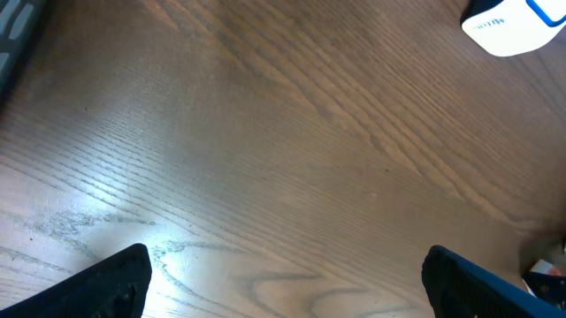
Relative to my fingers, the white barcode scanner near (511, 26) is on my right.
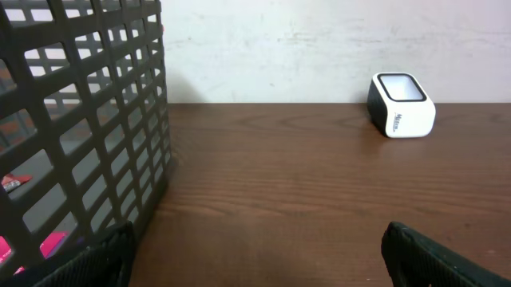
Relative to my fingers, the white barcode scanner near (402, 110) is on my right.
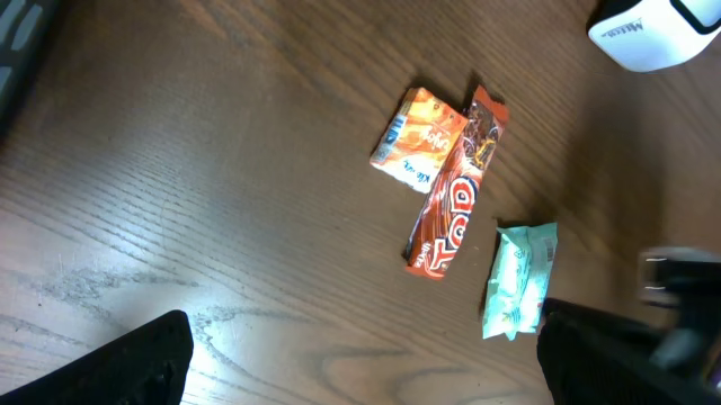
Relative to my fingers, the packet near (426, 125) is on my right.
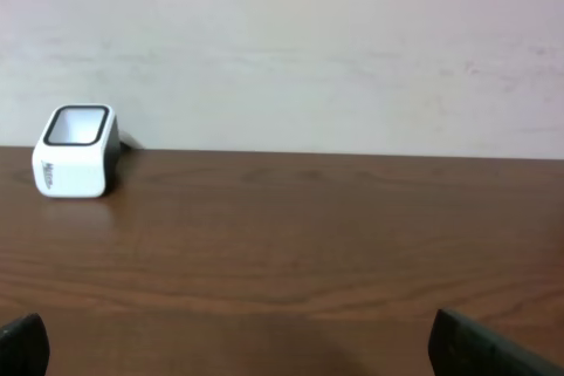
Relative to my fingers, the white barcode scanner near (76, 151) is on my left.
